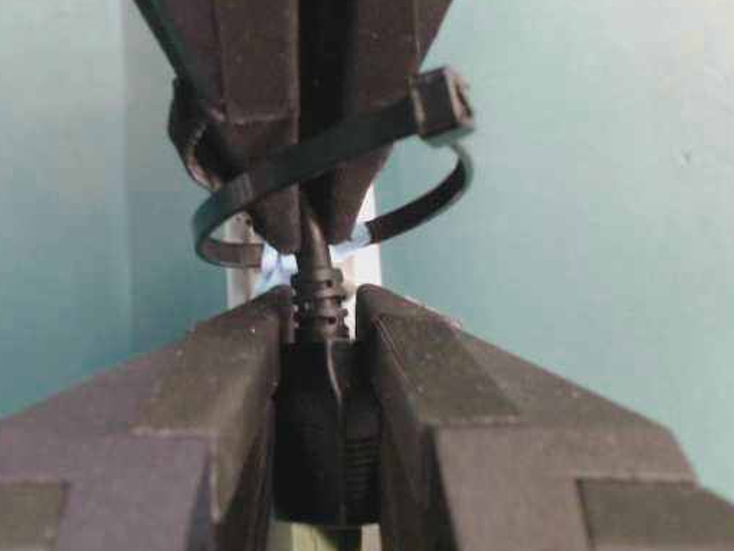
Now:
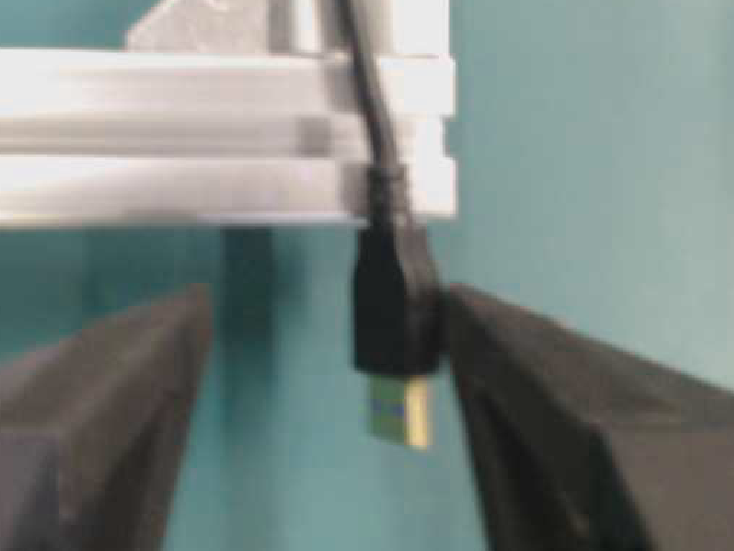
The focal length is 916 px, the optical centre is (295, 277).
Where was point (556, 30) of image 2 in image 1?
out of view
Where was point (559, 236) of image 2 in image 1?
out of view
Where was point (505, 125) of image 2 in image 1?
out of view
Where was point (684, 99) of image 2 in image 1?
out of view
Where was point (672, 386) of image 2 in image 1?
on the gripper
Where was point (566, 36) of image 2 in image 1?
out of view
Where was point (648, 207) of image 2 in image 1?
out of view
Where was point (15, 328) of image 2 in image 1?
out of view
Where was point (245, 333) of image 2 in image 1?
out of view
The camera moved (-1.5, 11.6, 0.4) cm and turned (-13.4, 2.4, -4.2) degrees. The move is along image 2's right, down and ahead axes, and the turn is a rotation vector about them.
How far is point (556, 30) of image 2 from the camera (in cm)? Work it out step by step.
Same point in image 1: out of view, so can't triangulate
Depth by eye ≈ 19.8 cm
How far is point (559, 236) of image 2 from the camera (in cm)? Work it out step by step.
Same point in image 1: out of view, so can't triangulate
Depth by eye ≈ 20.0 cm
